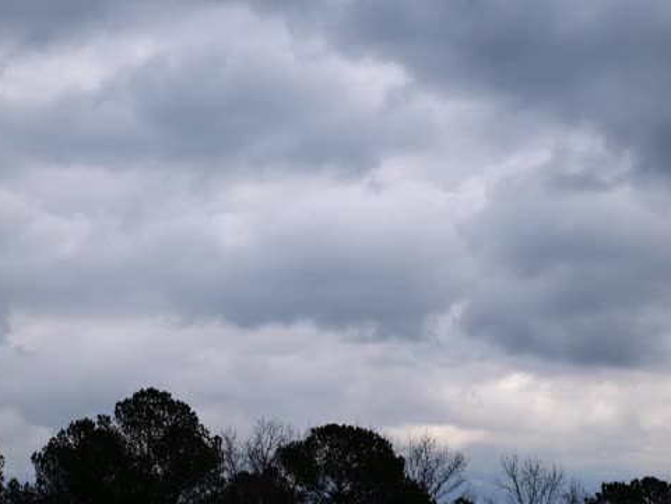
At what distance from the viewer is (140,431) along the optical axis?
7730 centimetres

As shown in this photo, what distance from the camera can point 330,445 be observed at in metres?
77.6

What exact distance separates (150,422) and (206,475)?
229 inches

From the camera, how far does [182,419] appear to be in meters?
77.7

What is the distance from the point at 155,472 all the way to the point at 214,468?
16.0ft

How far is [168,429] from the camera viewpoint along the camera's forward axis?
77.2 metres

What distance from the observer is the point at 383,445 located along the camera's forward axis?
7821cm

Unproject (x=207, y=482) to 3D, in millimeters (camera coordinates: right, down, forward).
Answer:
(-9665, 17385, 78329)

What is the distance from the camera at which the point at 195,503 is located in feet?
255

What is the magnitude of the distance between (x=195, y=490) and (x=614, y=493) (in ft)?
102

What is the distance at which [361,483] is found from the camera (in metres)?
76.6

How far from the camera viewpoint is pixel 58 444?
76.7 meters

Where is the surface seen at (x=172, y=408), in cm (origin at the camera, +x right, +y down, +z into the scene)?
(-1224, 1172, 7784)

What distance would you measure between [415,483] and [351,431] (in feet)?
21.1

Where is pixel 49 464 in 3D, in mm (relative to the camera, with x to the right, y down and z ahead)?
(-21151, 15680, 76487)

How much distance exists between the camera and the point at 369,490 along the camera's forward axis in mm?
76496
